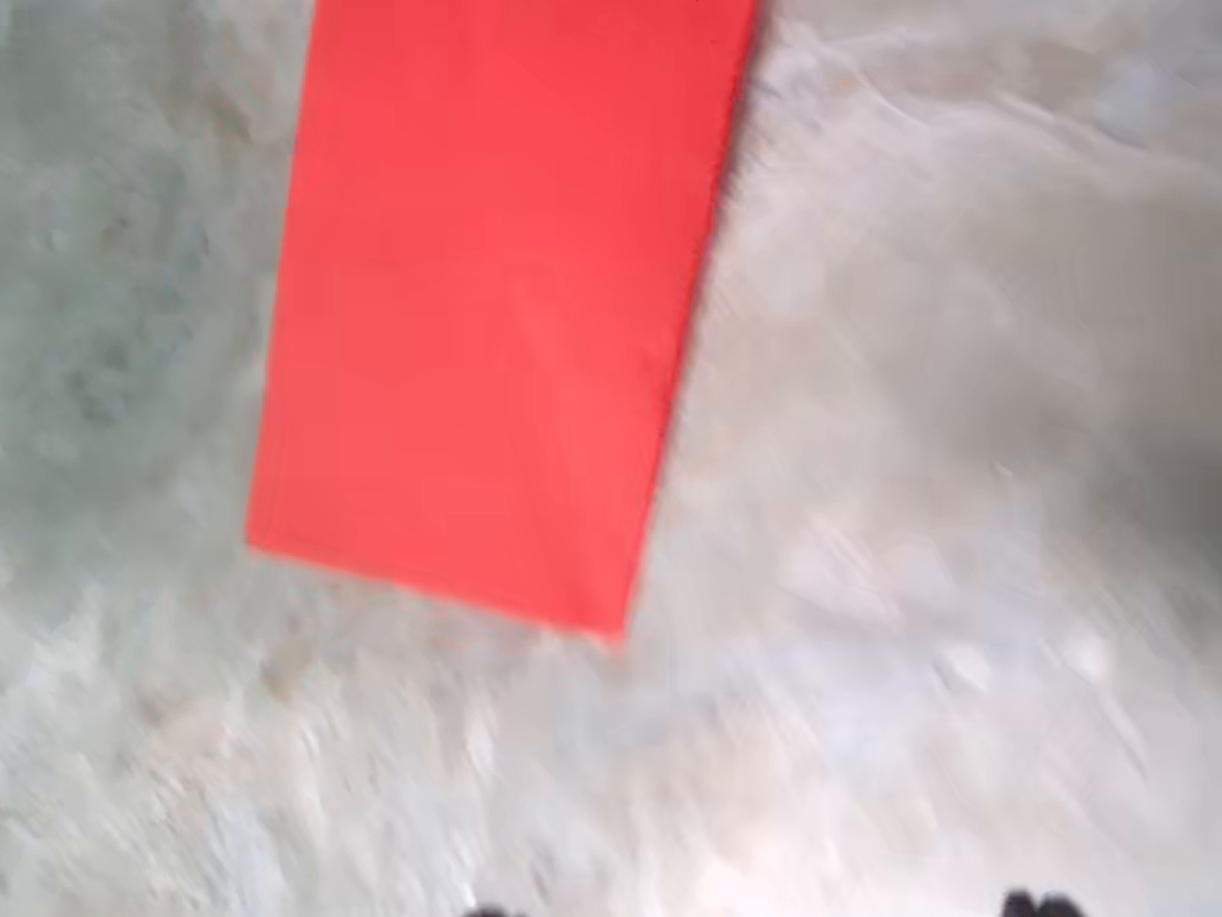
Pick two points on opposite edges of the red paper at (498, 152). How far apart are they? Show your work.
Physical size: about 5.9 cm
Endpoints: (302, 113), (715, 196)
Size in the image = sqrt((715 - 302)^2 + (196 - 113)^2) = 421 px
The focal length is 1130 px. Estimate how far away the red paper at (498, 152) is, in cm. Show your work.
Depth = focal length * physical size / size in the image = 1130 * 5.9 / 421 = 15.8 cm
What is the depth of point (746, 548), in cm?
15.5
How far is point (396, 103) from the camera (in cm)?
15.6
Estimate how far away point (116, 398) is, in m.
0.247
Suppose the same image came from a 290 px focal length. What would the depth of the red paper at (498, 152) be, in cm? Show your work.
Depth = focal length * physical size / size in the image = 290 * 5.9 / 421 = 4.1 cm
